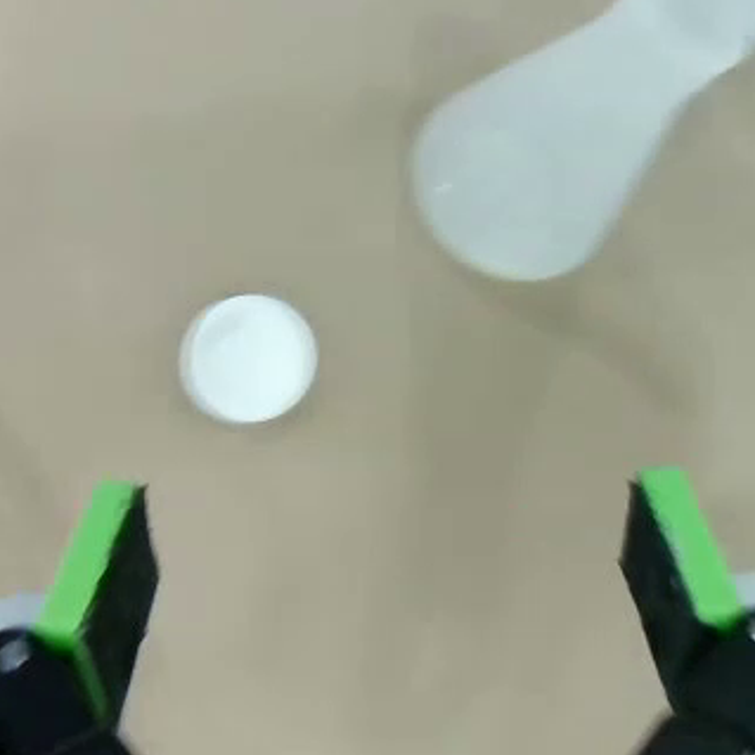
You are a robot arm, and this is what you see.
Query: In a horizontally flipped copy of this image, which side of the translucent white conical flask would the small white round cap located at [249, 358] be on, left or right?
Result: right
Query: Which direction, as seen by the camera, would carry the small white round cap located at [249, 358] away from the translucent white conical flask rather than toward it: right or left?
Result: left
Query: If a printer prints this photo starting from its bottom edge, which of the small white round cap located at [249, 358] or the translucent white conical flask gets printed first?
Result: the small white round cap
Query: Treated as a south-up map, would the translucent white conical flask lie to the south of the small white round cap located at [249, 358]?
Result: yes
